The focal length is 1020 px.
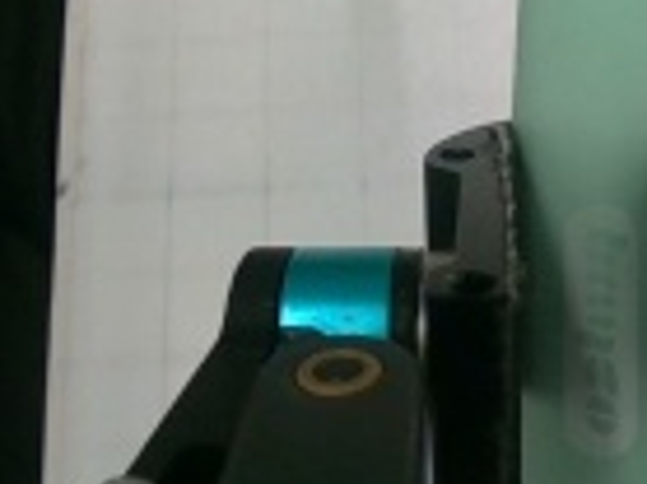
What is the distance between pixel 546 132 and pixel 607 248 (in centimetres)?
1.5

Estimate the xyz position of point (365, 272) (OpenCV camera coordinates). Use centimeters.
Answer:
(0.4, 0.2, 8.4)

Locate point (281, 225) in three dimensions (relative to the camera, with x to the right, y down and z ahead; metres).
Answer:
(-0.009, -0.004, 0.247)

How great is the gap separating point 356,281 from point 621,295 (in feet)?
0.10

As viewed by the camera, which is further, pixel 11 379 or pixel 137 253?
pixel 11 379

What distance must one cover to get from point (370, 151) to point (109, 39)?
0.07 meters

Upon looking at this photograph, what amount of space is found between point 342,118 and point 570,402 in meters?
0.16

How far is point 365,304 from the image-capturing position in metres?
0.08

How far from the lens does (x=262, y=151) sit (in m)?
0.25

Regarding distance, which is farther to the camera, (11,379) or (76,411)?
(11,379)

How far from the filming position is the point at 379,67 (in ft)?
0.82

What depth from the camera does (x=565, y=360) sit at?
9.8 centimetres

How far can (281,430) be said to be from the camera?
6.5cm

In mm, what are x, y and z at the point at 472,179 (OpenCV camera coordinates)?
(14, -6, 95)

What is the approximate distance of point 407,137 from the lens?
0.25m

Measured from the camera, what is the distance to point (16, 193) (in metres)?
0.40

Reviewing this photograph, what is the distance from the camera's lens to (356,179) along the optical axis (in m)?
0.25

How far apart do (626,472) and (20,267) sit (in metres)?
0.34

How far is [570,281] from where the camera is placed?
0.10m

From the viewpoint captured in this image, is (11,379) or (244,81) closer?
(244,81)

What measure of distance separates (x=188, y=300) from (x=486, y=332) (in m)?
0.18
